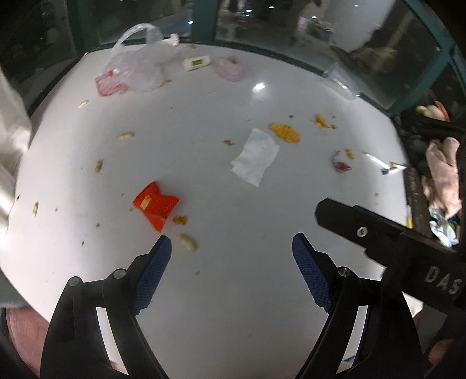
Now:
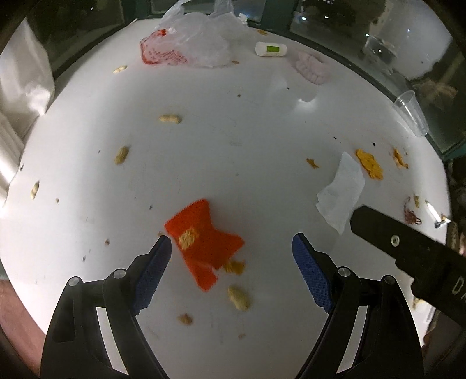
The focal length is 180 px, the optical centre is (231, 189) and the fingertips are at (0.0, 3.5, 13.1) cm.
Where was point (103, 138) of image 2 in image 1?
[82, 158]
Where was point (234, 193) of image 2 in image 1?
[173, 173]
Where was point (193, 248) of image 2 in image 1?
[148, 206]
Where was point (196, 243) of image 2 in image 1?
[150, 203]
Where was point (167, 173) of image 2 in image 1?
[130, 171]
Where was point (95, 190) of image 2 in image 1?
[84, 194]
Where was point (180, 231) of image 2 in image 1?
[141, 201]
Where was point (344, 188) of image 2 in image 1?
[256, 154]
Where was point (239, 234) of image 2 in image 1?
[178, 195]
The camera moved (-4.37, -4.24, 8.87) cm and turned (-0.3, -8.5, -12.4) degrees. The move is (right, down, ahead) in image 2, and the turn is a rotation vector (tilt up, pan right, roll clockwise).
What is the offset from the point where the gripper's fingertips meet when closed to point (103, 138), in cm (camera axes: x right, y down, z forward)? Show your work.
Match in image 1: (82, 158)
Lens distortion: too large to triangulate
Estimated depth ≈ 18.6 cm
Right of the camera ≈ -16.9 cm
Down from the camera ≈ -6.8 cm
From the fingertips = (right, down, depth) - fingertips = (-16.9, -6.8, 18.6) - (0.0, 3.5, 13.1) = (-16.9, -10.3, 5.5) cm
Would closing now pinch that exact spot? no
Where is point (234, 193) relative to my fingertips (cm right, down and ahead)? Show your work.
Match in image 1: (173, 173)
Lens distortion: small
Corrected for the turn = (173, 173) rotated by (0.3, 8.5, 12.4) degrees = (206, 164)
Disparity in y = 164 - 193 = -29 px
Pixels from centre = 164 - 189 = -25 px
Depth = (focal length × move down - pixels from centre × move ahead) / disparity = (180 × (-4.24) - (-25) × 8.87) / (-29) = (-763.2 - (-221.75)) / (-29) = -541.45 / (-29) = 18.7 cm
Right of the camera = (x - centre x) × depth / focal length = (234 - 231) × 18.7 / 180 = 0.3 cm
Down from the camera = (y - centre y) × depth / focal length = (193 - 189) × 18.7 / 180 = 0.4 cm
From the fingertips = (right, down, depth) - fingertips = (0.3, 0.4, 18.7) - (0.0, 3.5, 13.1) = (0.3, -3.1, 5.6) cm
Would closing now pinch that exact spot? no
